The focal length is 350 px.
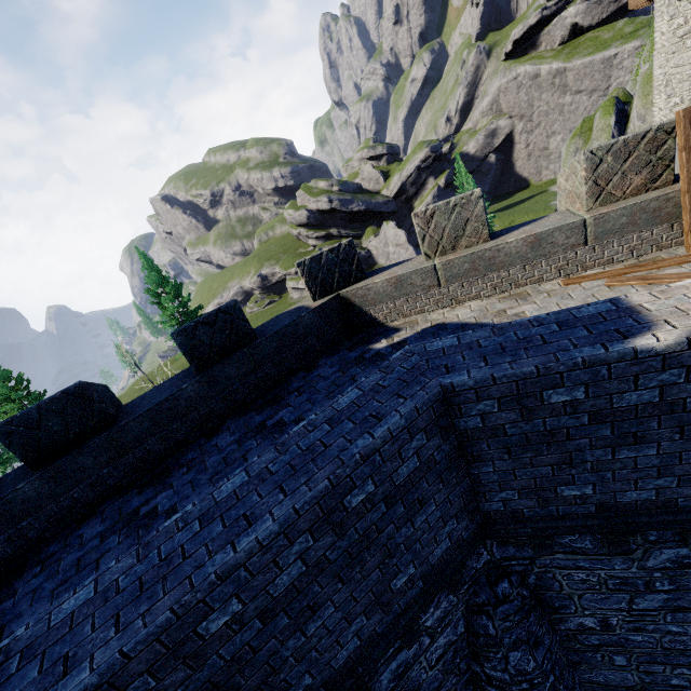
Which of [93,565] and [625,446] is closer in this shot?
[625,446]

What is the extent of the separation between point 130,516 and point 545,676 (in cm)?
773

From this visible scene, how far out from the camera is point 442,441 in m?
3.93

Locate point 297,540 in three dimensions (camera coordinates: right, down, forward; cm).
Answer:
(-44, 177, 313)

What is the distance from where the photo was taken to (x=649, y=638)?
6.39 metres

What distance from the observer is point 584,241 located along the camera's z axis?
251 inches

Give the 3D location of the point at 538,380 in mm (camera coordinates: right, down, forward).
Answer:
(1961, 357, 3516)

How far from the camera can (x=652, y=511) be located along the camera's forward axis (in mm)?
4145

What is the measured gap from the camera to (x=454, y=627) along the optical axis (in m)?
5.91

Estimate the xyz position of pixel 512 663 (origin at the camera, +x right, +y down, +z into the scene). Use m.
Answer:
(2.93, 5.58, 6.06)

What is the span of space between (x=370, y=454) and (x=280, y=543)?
112 centimetres

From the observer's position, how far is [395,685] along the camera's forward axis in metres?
5.33

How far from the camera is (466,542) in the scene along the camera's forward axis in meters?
4.64

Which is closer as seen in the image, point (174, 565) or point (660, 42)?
point (174, 565)

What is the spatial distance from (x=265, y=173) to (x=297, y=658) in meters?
83.3

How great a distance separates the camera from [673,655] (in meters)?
6.55

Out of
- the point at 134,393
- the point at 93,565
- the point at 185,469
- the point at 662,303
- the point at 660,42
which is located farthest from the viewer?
the point at 134,393

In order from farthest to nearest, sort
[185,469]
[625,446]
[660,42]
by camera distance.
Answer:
[660,42], [185,469], [625,446]

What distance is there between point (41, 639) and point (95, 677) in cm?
78

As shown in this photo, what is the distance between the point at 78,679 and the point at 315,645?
2.05m

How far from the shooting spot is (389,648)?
4.34 m

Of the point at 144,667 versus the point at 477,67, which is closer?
the point at 144,667

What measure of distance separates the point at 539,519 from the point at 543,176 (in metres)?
69.7
